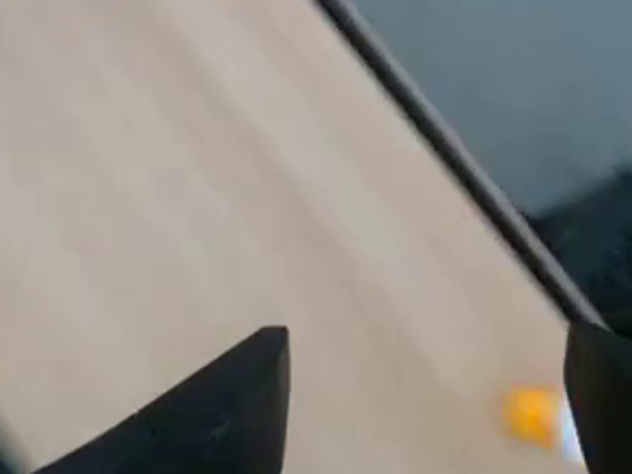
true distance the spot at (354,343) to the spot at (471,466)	66mm
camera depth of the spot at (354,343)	273mm
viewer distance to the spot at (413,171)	286mm
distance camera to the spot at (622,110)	1286mm
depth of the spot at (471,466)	270mm
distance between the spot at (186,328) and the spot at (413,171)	109mm
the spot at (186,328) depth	268mm
